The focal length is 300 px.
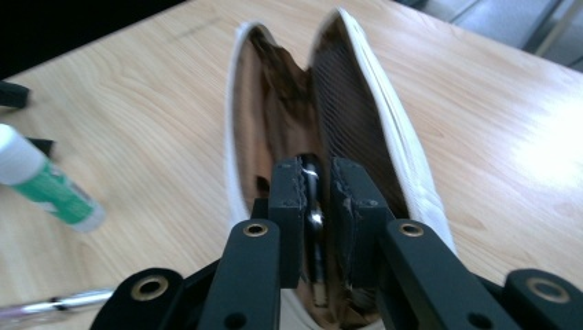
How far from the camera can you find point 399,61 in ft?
1.126

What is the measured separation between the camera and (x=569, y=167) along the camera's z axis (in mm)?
251

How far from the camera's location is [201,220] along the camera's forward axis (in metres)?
0.234

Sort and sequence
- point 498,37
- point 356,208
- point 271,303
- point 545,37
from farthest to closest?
point 498,37 > point 545,37 > point 356,208 > point 271,303

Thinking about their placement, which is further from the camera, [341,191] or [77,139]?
[77,139]

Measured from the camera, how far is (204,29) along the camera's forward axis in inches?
15.54

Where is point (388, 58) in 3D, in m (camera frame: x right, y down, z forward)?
(0.113, -0.123, 0.346)

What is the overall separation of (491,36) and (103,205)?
1.754 metres

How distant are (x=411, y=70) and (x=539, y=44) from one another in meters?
1.362

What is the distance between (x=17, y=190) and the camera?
0.179 meters

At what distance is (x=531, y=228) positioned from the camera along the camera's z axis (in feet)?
0.726

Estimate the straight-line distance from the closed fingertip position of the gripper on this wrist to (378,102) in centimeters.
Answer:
6.7

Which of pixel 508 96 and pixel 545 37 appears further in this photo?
pixel 545 37

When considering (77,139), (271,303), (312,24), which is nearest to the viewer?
(271,303)

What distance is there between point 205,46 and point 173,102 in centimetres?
10.3

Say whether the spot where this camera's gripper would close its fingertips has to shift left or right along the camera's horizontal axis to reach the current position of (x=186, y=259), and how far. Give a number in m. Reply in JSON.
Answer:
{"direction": "left", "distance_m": 0.085}

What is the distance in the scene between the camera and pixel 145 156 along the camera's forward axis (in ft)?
0.896

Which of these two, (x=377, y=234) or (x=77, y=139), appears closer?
(x=377, y=234)

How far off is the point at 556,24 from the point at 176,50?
159.4cm

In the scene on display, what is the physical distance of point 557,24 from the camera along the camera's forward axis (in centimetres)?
119.6

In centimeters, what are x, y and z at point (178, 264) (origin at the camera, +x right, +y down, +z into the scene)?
(-8.1, 7.2, 21.4)

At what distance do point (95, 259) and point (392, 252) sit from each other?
0.230m

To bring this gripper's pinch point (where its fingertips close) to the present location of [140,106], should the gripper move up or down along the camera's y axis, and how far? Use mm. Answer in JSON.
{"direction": "up", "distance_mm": 67}

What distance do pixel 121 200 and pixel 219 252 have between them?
9.9cm

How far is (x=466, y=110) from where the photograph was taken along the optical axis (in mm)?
293

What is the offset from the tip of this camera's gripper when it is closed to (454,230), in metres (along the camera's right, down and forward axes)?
(0.113, 0.042, 0.110)

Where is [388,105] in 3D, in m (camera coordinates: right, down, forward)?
(0.050, -0.030, 0.151)
